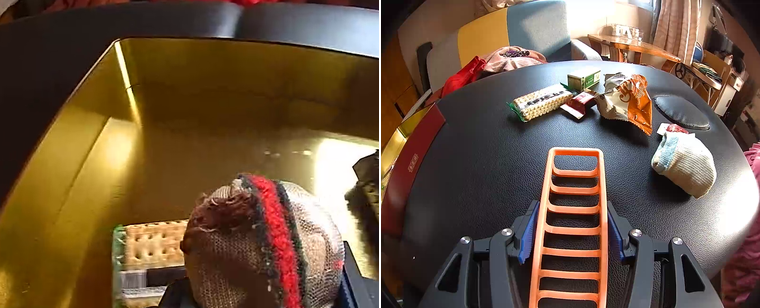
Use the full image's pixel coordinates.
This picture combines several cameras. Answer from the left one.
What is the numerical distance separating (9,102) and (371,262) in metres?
0.378

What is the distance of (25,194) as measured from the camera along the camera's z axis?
0.195 meters

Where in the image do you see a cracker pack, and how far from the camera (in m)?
(149,250), 0.177 m

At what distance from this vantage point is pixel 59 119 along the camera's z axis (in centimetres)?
21.9

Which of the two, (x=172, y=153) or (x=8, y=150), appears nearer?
(x=172, y=153)

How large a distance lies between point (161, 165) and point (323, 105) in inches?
5.36

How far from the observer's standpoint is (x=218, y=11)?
409mm

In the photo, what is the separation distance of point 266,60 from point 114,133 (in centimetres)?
13.2

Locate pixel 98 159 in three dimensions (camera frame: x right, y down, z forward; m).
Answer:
(-0.070, 0.004, 0.260)

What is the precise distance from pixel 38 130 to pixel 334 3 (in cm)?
48.6

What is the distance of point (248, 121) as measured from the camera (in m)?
0.263

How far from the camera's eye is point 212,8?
0.414 meters

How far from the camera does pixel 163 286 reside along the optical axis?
0.162 meters

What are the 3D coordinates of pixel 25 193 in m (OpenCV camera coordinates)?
(-0.102, 0.023, 0.195)

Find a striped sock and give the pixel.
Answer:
[267,272]

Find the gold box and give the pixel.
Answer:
(18, 216)

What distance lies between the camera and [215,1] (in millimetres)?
427

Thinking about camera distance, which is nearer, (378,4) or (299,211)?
(299,211)

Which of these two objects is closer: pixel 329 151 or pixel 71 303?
pixel 71 303

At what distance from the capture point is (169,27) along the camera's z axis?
1.300 feet
